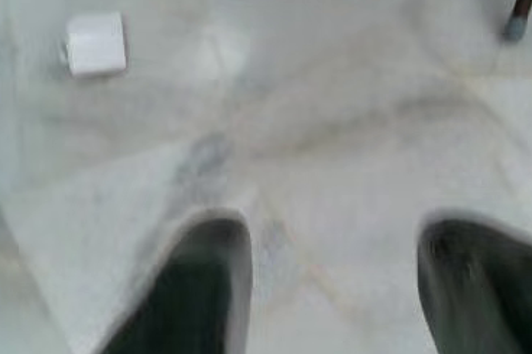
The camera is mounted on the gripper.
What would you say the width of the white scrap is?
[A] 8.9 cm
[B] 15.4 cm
[A] 8.9 cm

